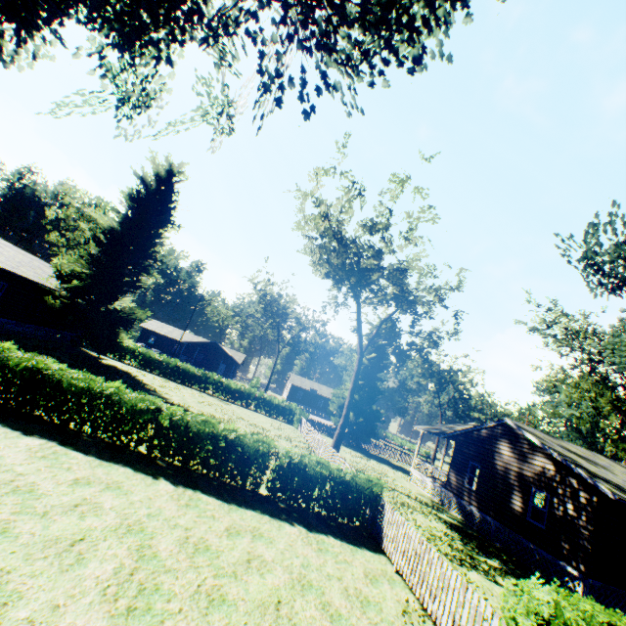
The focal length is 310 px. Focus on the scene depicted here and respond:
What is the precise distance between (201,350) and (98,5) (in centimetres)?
6090

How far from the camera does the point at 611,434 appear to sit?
31078 mm

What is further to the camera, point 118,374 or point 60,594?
point 118,374

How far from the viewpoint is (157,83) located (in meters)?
11.8

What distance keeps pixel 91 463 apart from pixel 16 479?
2.14m

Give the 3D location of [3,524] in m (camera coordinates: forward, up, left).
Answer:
(5.56, -3.76, 5.50)

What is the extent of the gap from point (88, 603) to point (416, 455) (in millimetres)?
27281

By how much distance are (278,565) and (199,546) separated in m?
1.95

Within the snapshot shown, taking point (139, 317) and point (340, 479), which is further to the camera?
point (139, 317)

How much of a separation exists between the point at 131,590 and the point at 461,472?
21.9m

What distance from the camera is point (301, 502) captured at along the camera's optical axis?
11.1 meters

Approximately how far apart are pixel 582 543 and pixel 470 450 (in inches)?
323

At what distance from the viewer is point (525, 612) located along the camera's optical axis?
5.57 m

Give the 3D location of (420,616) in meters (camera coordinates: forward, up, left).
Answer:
(7.57, -7.35, -2.59)

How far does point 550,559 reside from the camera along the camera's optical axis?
1432 cm

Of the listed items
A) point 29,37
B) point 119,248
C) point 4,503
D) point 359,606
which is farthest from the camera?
point 119,248

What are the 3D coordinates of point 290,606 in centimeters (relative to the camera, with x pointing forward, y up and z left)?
(624, -586, 46)

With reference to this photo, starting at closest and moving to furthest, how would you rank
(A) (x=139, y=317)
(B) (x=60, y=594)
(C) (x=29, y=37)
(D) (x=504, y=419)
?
(B) (x=60, y=594), (C) (x=29, y=37), (D) (x=504, y=419), (A) (x=139, y=317)

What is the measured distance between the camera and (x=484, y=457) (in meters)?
20.1

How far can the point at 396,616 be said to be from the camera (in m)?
7.25

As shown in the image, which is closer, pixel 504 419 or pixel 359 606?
pixel 359 606

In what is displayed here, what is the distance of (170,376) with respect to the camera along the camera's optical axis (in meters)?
34.5

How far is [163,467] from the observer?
10.6m
